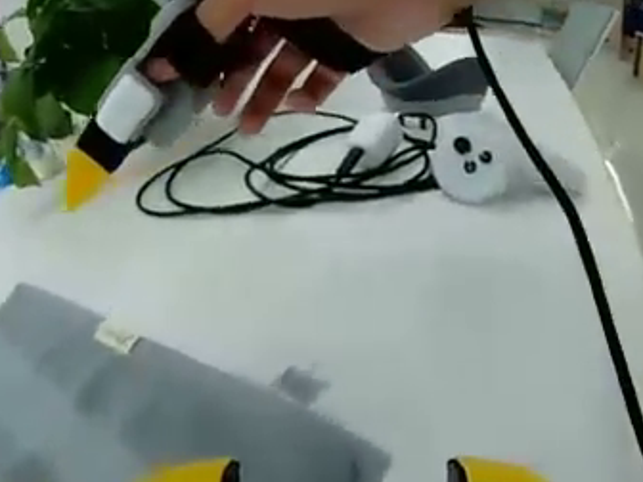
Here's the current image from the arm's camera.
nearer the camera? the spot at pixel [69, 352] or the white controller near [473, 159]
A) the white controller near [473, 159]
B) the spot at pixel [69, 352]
B
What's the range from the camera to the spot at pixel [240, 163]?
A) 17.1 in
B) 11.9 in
A
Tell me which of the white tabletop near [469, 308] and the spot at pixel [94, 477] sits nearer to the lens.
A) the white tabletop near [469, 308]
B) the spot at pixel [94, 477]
B
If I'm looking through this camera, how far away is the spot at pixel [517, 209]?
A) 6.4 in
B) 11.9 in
B
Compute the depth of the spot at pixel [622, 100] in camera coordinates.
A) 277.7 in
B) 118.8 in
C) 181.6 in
B
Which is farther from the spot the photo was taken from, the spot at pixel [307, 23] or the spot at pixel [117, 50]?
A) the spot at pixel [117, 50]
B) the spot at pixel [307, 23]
A
